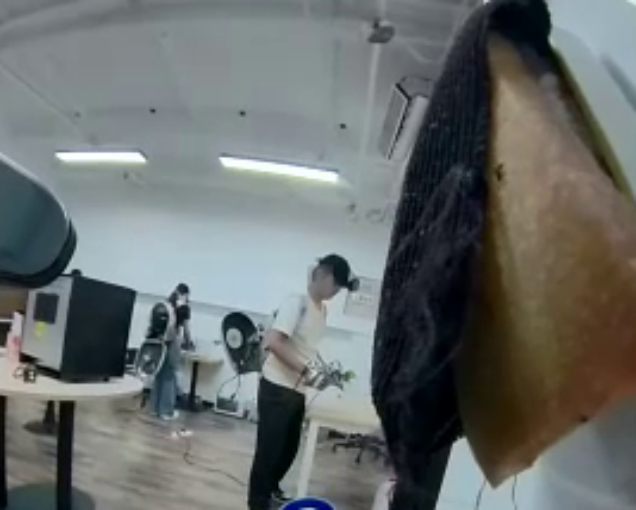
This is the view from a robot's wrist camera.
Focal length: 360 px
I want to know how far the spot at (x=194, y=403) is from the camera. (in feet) 14
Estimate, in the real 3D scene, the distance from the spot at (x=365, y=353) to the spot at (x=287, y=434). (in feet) 9
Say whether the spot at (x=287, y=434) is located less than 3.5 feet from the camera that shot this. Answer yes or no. no
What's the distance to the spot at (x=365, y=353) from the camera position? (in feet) 15
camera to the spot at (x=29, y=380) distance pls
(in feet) 4
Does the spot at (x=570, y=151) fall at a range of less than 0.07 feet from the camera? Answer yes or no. no
